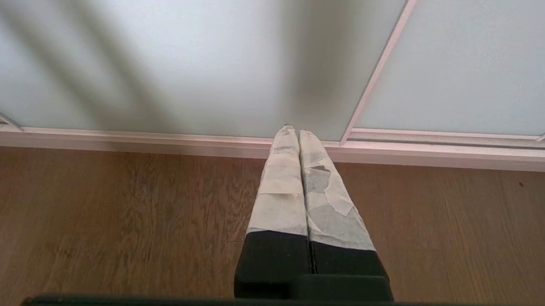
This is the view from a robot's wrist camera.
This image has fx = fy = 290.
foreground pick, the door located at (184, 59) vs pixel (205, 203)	the door located at (184, 59)
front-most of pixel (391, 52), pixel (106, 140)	pixel (391, 52)
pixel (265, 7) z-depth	0.388m
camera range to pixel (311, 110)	0.615m
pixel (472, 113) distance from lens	0.614m
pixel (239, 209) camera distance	0.711m
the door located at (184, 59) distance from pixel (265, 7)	0.181m
